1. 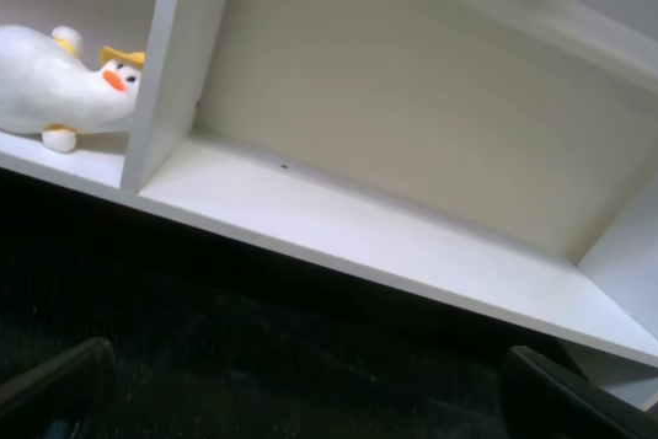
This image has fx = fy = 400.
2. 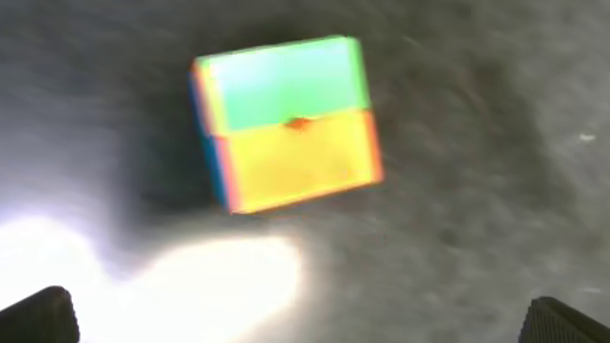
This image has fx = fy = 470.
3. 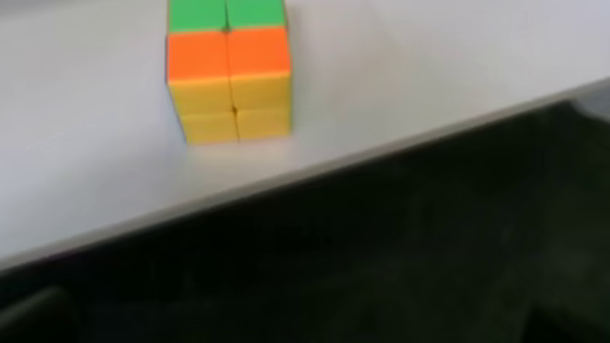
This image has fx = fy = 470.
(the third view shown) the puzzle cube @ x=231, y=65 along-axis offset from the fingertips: 10.9 centimeters
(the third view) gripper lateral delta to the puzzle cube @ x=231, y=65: Left by 2.9 centimeters
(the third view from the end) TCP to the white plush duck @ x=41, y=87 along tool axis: 22.8 centimeters
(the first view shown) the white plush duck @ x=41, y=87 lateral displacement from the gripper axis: Left by 19.9 centimeters
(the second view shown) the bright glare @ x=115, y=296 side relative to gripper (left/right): Left
